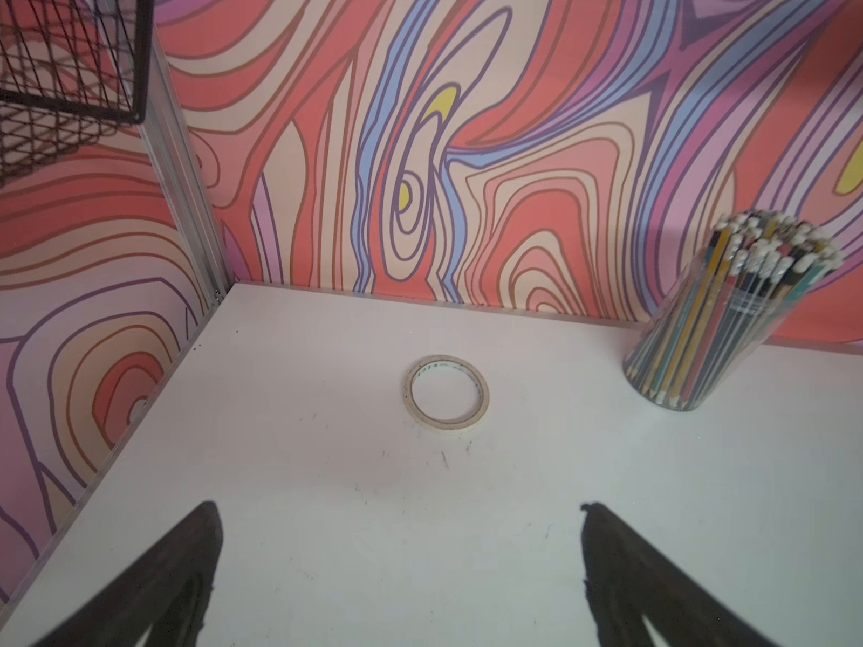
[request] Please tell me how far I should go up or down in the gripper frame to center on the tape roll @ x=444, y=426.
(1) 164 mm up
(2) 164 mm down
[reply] (2)
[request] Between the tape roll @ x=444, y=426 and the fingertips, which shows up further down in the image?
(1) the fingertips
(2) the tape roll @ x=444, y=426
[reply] (1)
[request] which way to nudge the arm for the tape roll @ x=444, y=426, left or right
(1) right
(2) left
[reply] (1)
